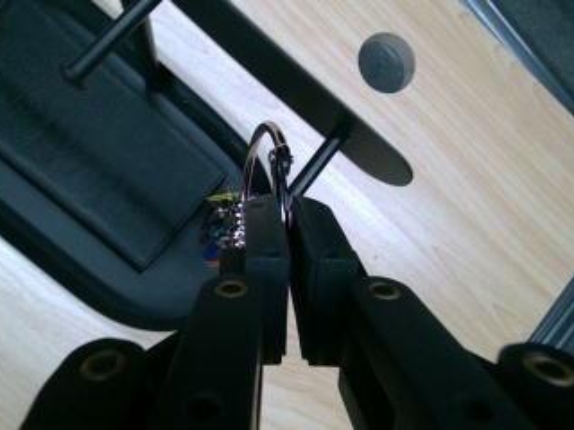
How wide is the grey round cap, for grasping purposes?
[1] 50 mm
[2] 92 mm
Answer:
1
